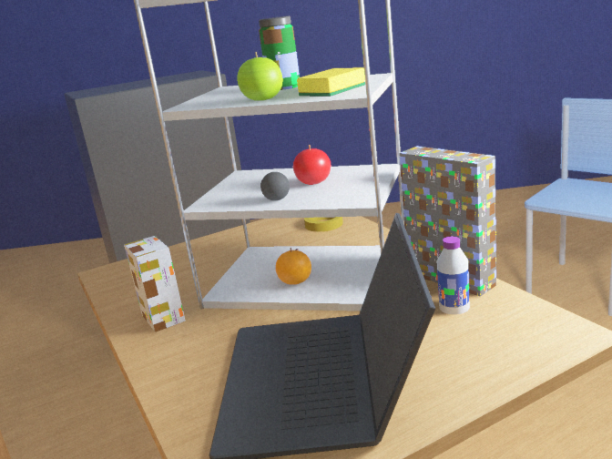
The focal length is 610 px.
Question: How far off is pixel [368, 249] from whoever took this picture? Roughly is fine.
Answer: Its depth is about 55 in.

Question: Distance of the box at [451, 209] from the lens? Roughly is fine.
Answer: The depth is 45 in.

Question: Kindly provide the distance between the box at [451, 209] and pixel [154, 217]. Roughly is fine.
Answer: 69 in or so.

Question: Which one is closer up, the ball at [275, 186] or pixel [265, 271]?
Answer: The ball at [275, 186], I think.

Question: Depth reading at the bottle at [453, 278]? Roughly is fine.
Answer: Maybe 43 in.

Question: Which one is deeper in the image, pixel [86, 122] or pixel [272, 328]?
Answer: Pixel [86, 122], by depth.

